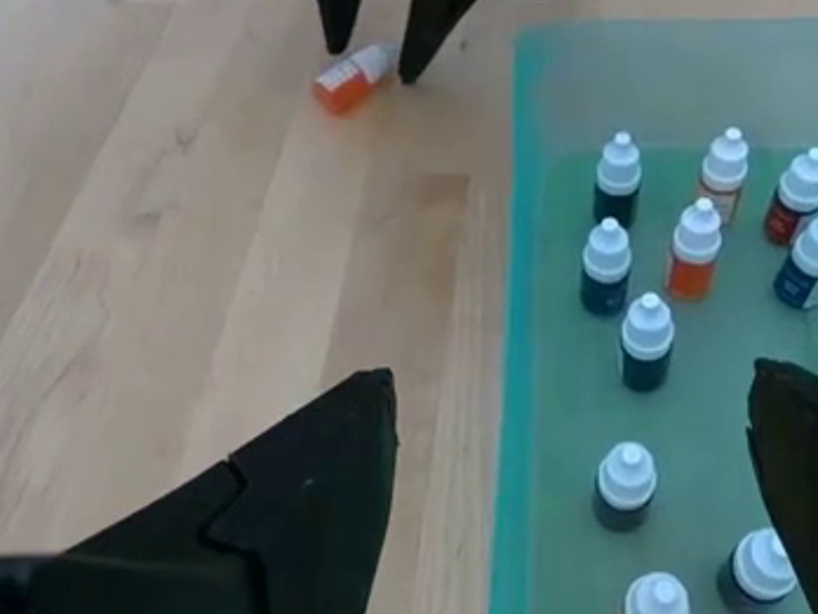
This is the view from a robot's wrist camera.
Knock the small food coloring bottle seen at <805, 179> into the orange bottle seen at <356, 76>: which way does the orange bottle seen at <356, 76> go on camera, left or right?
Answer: Left
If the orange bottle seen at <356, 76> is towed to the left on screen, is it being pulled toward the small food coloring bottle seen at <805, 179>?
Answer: No
